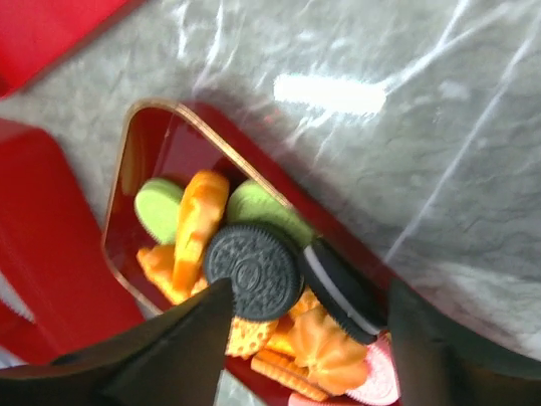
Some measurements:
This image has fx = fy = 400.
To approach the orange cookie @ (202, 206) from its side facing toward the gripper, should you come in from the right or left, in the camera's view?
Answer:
right
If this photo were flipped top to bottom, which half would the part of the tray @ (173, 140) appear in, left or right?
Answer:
left
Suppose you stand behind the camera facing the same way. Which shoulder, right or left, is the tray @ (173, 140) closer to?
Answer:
left
